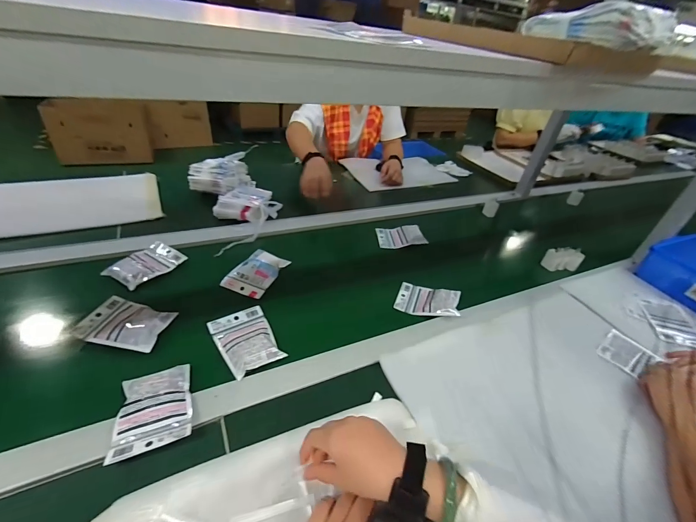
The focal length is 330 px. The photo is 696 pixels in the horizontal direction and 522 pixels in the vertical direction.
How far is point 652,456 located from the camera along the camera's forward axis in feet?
1.62

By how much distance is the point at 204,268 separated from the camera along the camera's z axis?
0.77m

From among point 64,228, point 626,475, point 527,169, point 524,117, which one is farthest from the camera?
point 524,117

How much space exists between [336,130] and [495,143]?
39.42 inches

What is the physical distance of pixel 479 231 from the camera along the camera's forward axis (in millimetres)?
1147

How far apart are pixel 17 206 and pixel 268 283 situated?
0.72 m

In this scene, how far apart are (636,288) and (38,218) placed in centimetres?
157.8

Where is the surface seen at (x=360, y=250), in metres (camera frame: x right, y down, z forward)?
(0.033, -0.028, 0.868)

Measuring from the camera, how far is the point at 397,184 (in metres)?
1.19

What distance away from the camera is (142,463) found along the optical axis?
1.366ft

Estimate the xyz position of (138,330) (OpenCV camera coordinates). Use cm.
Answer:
(-35.1, 11.7, 55.0)

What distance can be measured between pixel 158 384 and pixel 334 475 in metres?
0.29

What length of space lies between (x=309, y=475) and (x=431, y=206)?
38.41 inches

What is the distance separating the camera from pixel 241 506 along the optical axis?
39.7 cm

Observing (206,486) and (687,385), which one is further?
(687,385)

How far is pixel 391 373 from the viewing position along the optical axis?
21.58 inches

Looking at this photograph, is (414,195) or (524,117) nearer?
(414,195)

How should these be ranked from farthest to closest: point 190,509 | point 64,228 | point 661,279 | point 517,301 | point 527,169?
point 527,169, point 64,228, point 661,279, point 517,301, point 190,509

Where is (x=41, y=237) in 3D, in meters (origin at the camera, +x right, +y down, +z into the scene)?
(-0.812, -0.064, 0.871)

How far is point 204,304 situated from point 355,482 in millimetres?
569

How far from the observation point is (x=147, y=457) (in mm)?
420

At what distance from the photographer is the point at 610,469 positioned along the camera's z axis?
497 millimetres

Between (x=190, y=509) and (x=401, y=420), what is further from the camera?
(x=401, y=420)
